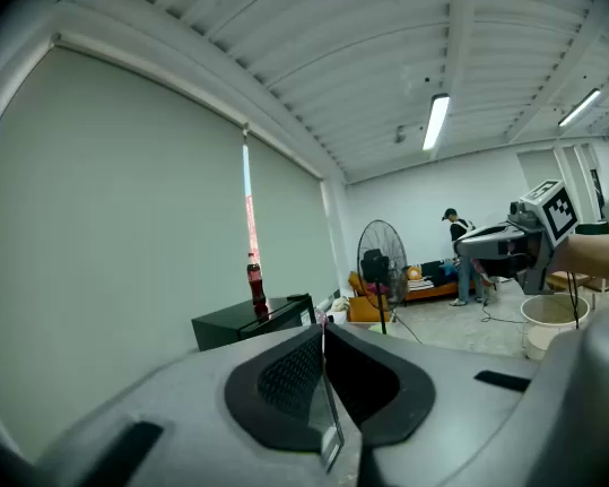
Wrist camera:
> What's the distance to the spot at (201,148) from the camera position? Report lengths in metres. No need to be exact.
1.06 metres
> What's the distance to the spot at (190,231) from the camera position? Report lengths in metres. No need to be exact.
0.95 metres
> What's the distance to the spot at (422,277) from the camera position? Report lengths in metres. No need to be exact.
2.87 metres
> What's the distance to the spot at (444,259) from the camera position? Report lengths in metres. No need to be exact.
2.74 metres
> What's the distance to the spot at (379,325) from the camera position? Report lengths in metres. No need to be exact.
1.82 metres
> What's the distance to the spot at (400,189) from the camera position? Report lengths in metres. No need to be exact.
3.18 metres
